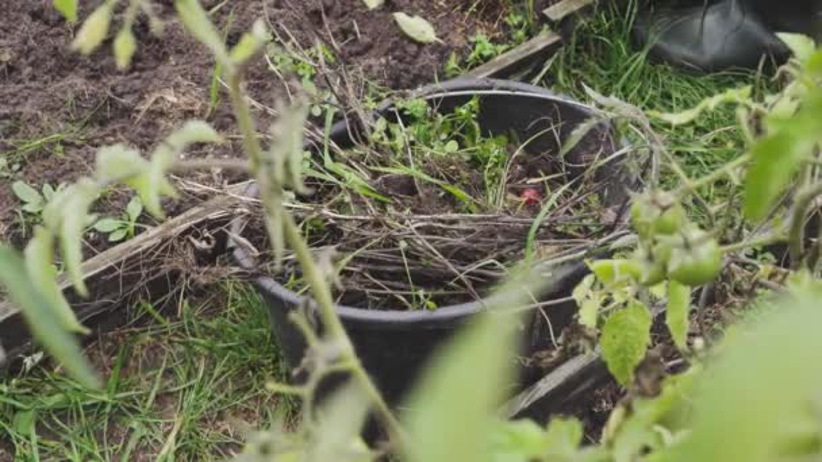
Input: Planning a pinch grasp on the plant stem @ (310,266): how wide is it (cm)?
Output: 0.8 cm
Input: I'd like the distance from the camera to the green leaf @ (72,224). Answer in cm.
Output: 85.3 cm
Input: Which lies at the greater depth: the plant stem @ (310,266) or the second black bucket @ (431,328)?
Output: the second black bucket
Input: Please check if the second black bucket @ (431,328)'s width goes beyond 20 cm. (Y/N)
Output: Y
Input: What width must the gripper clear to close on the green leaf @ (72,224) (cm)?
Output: 2.5 cm
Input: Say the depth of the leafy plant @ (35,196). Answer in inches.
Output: 74.6 in
